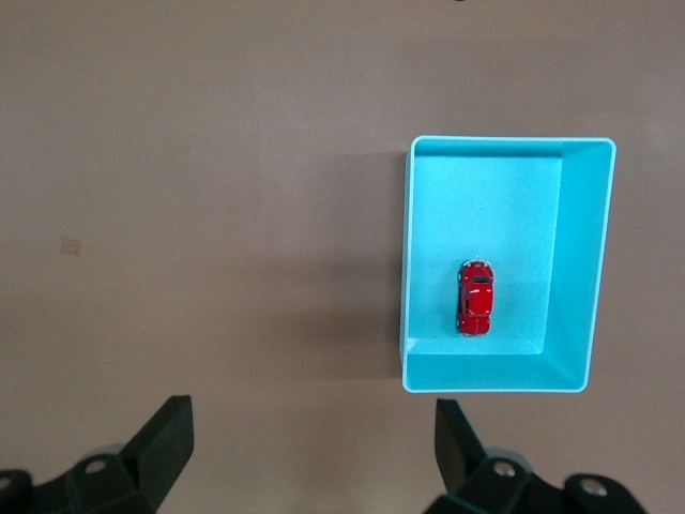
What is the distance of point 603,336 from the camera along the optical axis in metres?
0.627

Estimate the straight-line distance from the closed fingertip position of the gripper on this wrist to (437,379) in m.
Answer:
0.425

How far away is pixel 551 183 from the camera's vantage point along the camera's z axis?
0.587m

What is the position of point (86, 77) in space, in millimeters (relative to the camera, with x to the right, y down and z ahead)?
(-354, -247, 560)

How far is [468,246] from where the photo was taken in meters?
0.602

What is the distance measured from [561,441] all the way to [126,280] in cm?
71.9

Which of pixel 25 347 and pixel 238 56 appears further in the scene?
pixel 25 347

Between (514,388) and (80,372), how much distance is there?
634 mm

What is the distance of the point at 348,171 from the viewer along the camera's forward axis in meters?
0.584

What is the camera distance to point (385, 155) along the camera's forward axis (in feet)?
1.905

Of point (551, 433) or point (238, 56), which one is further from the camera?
point (551, 433)

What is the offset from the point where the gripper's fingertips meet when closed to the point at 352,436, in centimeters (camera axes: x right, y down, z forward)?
(2.3, 22.1, 48.9)

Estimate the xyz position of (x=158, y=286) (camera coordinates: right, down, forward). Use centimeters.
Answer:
(-27.5, 4.1, 61.0)

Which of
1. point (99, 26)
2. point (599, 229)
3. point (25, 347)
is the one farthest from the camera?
point (25, 347)

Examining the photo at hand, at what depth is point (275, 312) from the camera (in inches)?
24.31

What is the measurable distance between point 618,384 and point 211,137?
28.18 inches

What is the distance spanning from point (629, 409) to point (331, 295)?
0.506 m

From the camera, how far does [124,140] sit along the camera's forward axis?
1.886ft

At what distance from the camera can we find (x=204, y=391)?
2.095 feet

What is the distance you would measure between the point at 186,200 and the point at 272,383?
0.302 m

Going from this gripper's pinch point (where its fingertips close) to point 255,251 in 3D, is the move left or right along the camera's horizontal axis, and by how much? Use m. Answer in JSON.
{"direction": "left", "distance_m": 0.120}

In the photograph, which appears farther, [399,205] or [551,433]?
[551,433]

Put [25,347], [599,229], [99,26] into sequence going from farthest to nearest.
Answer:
[25,347] → [99,26] → [599,229]

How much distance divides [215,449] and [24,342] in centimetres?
33.4

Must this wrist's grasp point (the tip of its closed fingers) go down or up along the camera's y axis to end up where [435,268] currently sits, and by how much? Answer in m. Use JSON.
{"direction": "up", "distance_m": 0.046}

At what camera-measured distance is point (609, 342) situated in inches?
24.72

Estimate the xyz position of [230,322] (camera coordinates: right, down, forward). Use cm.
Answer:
(-17.1, 9.6, 62.0)
